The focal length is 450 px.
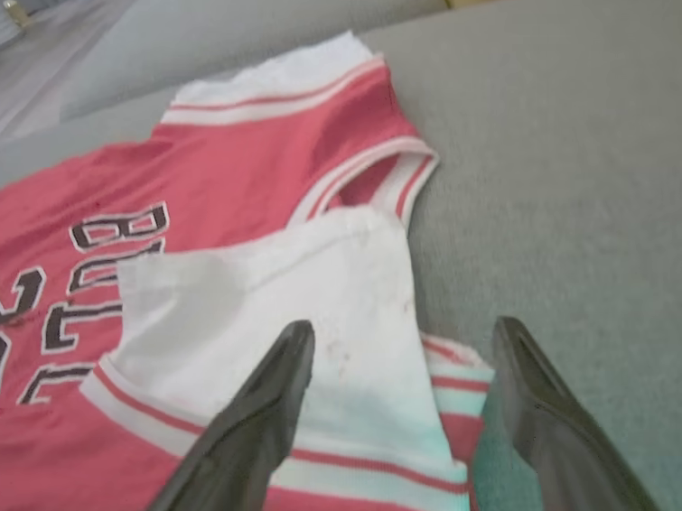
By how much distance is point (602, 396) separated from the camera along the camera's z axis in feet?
0.45

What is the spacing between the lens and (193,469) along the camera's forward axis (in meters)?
0.07

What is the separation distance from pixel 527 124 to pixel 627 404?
15.5 centimetres

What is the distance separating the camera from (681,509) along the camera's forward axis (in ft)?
0.37

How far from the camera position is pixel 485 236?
191mm

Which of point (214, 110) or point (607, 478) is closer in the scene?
point (607, 478)

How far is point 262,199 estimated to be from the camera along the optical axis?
0.793 feet

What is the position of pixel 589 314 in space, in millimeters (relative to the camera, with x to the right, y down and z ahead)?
(93, 22, 155)

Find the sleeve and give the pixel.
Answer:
(288, 315)

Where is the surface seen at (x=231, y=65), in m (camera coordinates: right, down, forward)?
(-0.131, -0.231, 0.583)

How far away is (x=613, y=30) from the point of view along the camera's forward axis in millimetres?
279

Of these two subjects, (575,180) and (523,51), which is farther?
(523,51)

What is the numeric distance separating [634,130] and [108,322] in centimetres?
27.3

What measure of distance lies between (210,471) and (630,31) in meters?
0.34

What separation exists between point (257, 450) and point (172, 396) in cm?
11.3

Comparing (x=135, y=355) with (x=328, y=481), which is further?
(x=135, y=355)

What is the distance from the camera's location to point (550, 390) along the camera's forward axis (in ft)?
0.26

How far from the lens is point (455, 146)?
0.24 m
